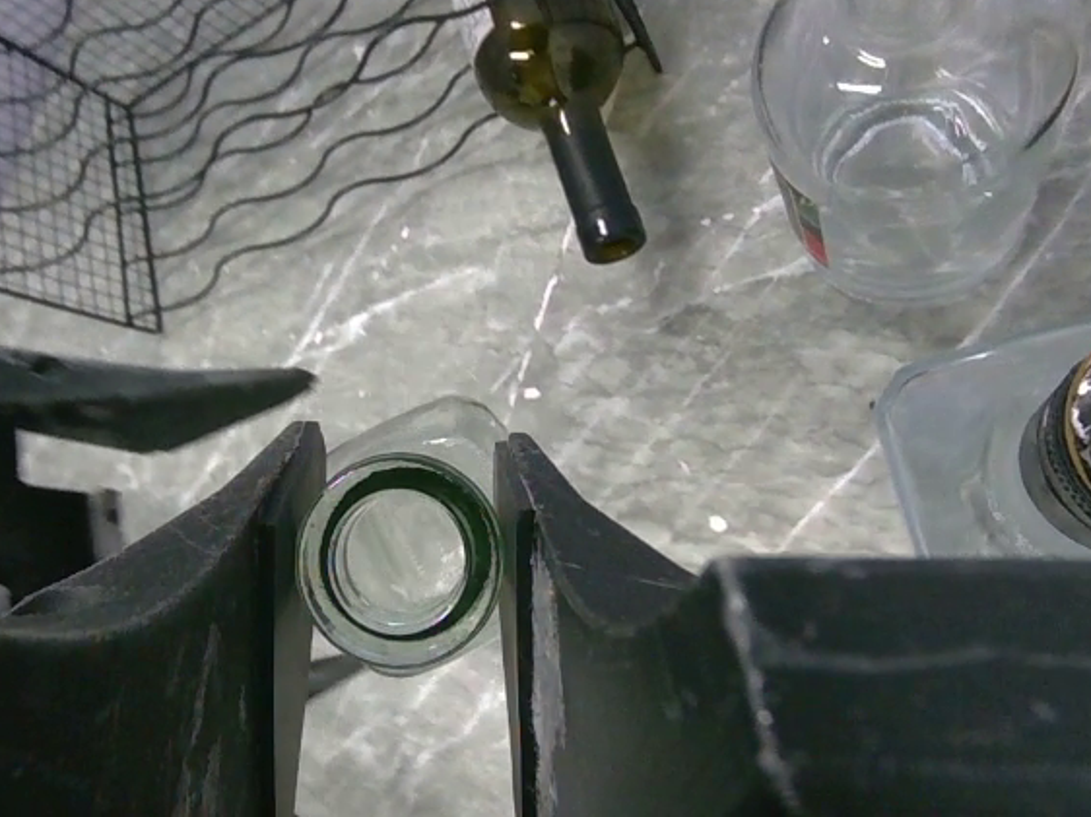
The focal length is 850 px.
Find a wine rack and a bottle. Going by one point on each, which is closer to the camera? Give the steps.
Wine rack: at (200, 55), depth ~ 61.6 cm
Bottle: at (915, 61), depth ~ 23.5 cm
Compare the depths: 23.5 < 61.6
Closer: bottle
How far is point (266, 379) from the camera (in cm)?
26.8
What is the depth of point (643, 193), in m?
0.434
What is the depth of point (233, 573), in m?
0.087
